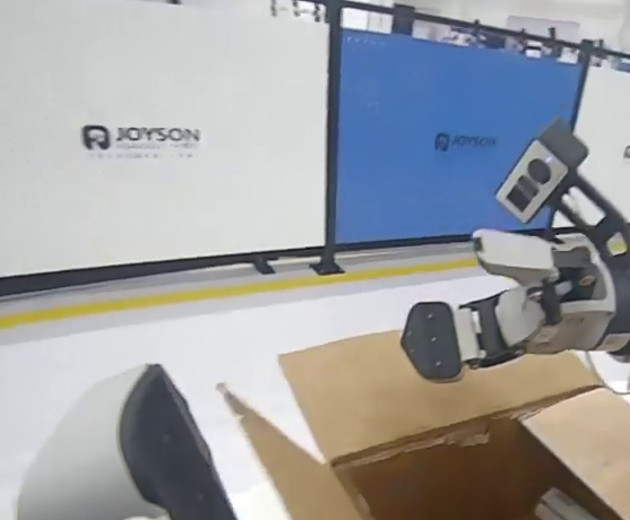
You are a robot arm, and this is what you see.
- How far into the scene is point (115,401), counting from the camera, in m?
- Somewhere near 0.096 metres.
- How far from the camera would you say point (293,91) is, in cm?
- I'd estimate 252.4 centimetres.
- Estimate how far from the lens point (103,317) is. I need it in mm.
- That's 2365 millimetres.
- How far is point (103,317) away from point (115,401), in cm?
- They're about 241.6 centimetres apart.
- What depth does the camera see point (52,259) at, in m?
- Estimated at 2.414 metres.
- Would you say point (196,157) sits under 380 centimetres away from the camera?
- Yes.
